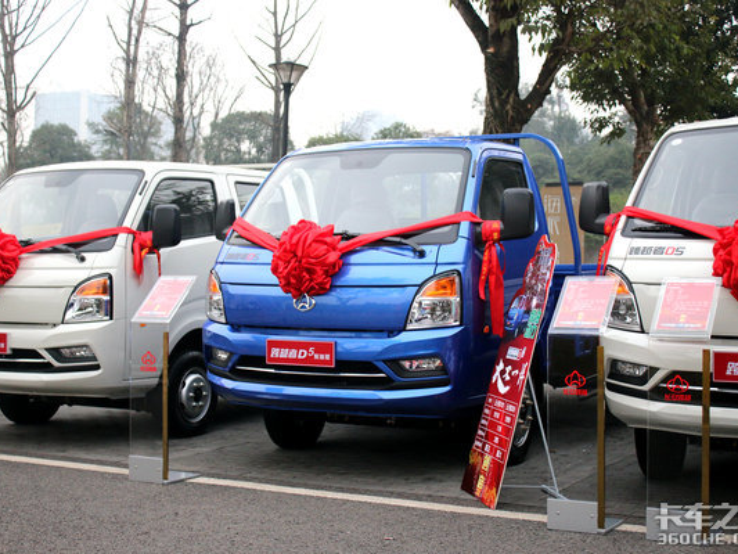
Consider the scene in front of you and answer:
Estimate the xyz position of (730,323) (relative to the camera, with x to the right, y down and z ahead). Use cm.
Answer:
(181, 23, 493)

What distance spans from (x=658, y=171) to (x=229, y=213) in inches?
121

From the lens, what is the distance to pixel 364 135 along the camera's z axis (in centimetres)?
4597

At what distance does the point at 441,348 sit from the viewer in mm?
5744

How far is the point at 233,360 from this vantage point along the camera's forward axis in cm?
631

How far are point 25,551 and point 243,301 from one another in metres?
2.18

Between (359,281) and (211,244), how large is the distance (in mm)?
2659

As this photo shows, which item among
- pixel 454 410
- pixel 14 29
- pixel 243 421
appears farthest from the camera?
pixel 14 29

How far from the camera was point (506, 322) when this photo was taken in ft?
20.0

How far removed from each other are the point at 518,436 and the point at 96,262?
3.27 metres

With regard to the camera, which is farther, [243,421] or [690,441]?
[243,421]

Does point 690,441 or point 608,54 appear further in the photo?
point 608,54

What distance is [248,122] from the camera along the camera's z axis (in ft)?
169

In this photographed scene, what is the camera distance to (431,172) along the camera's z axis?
662 centimetres

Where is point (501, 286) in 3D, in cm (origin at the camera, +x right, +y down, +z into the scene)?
(82, 6, 603)

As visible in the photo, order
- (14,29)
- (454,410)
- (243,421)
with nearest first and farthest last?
(454,410)
(243,421)
(14,29)

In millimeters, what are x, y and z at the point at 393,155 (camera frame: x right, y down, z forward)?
(173, -843, 6837)

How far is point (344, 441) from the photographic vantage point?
7585 mm

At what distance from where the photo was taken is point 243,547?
15.4 feet

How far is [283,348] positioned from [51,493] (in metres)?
1.60

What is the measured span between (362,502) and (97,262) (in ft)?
9.40

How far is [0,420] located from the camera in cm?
868

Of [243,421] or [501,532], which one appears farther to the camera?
[243,421]
